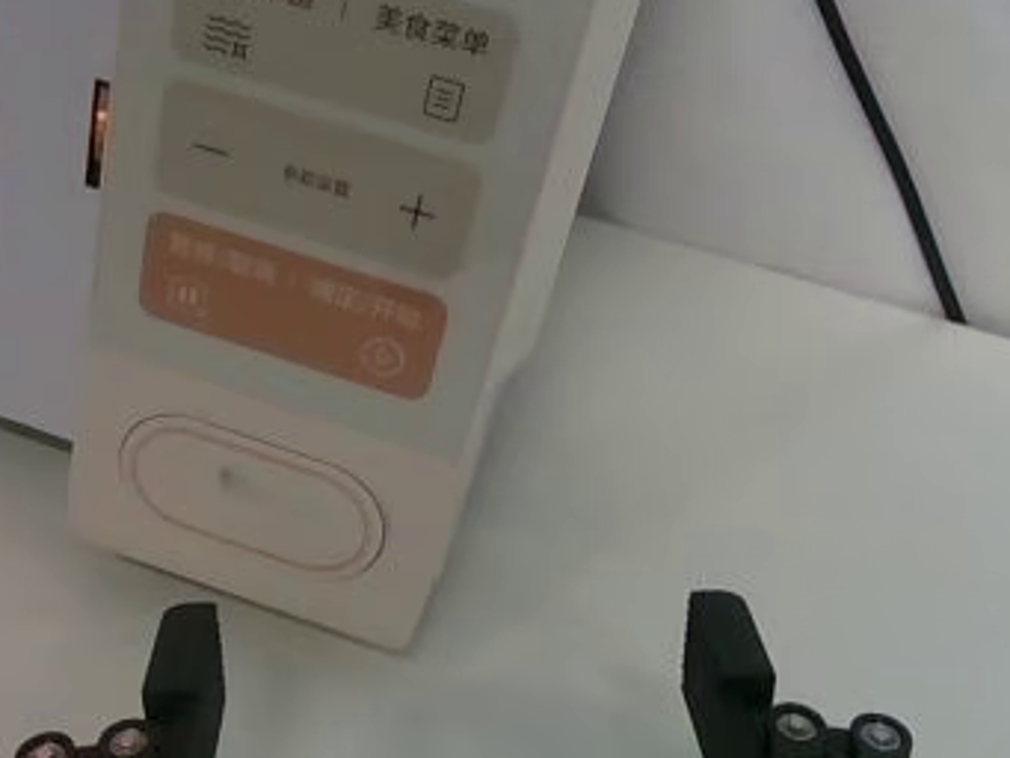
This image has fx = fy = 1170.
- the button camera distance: 24.1 cm.
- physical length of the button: 5.8 cm.
